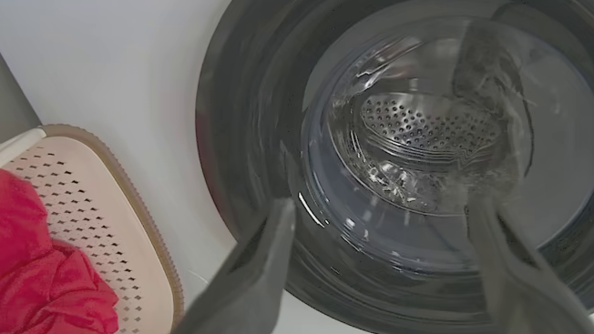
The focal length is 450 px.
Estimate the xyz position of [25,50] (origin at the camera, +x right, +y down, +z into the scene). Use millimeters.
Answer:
(-279, -123, 512)

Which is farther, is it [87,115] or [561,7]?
[87,115]

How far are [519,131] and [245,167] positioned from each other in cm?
28.6

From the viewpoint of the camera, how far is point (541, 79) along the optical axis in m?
0.37

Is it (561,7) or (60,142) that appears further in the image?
(60,142)

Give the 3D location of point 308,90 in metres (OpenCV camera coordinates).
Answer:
(0.011, -0.075, 0.438)

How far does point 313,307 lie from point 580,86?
1.265 feet

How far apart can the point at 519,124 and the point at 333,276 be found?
27.2 cm

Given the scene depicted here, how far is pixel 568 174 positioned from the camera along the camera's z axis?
41.0 cm

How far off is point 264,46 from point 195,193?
222mm

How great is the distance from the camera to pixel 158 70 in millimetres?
472

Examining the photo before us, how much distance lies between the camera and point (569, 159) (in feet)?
1.32

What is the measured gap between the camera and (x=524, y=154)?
1.420 feet

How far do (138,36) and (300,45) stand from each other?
0.17 m

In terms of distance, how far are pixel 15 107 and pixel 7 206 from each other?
0.14 metres

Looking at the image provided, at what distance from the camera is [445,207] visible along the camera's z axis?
0.51 metres

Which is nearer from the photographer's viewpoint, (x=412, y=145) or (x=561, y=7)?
(x=561, y=7)

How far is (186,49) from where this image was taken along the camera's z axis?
1.468 feet

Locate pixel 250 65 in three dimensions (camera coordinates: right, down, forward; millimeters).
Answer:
(-42, -92, 412)

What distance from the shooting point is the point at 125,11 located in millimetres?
447

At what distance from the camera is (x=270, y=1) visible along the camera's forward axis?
1.211 feet
